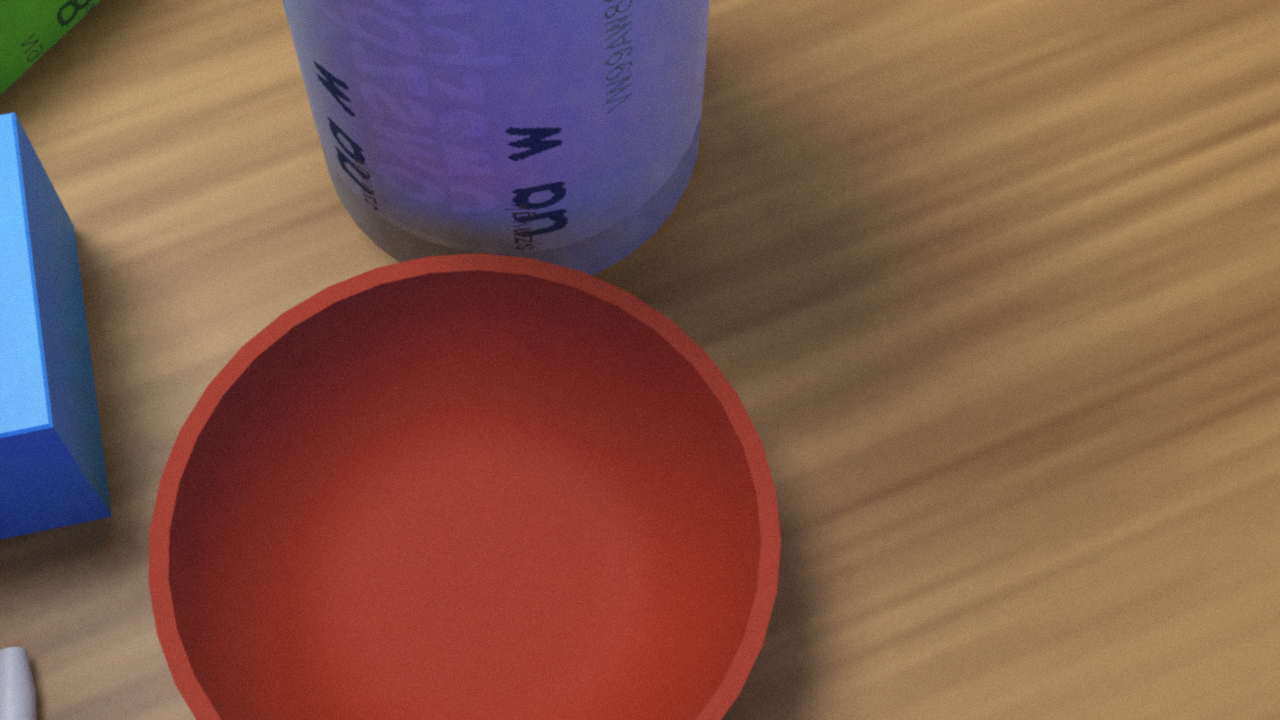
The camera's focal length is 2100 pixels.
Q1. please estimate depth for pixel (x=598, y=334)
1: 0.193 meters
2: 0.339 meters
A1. 2

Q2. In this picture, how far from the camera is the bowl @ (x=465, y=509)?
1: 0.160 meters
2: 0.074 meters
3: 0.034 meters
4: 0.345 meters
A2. 4

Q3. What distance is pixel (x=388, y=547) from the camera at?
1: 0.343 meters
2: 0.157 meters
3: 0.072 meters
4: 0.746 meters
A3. 1

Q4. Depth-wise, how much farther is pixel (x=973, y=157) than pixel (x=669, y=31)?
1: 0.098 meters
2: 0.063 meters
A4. 2

